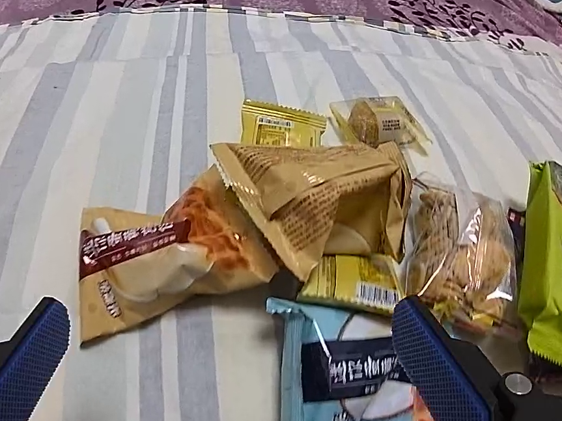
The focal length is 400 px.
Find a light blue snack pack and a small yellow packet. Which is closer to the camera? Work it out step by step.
Light blue snack pack: pixel (337, 381), depth ≈ 14.5 cm
Small yellow packet: pixel (281, 124), depth ≈ 23.8 cm
Compare the depths: 14.5 < 23.8
Closer: light blue snack pack
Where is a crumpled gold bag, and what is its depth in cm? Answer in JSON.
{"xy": [317, 199], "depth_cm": 16.7}
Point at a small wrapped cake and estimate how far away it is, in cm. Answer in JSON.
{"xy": [376, 124], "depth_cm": 26.7}
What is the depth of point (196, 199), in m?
0.21
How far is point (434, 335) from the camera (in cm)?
8.7
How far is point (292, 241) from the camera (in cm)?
17.4
